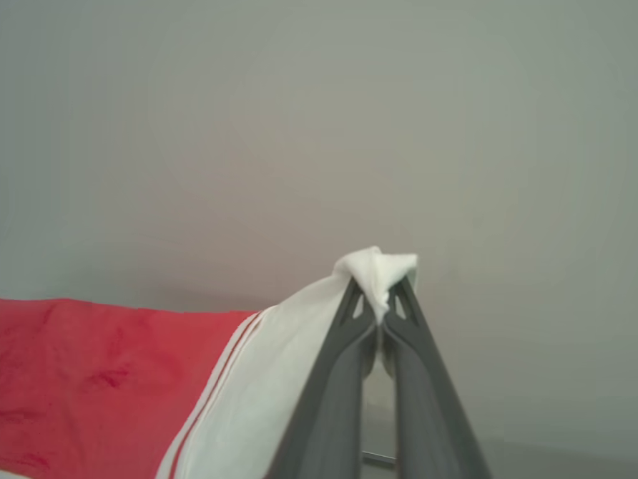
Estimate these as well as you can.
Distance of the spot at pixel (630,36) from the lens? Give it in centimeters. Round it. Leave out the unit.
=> 18
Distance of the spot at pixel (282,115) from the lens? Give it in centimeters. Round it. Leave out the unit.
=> 26
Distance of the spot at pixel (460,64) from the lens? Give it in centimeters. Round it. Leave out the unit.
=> 21
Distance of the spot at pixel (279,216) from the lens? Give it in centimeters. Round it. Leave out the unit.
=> 31
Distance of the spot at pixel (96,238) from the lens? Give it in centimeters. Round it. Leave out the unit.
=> 39
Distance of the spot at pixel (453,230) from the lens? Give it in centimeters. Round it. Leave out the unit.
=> 28
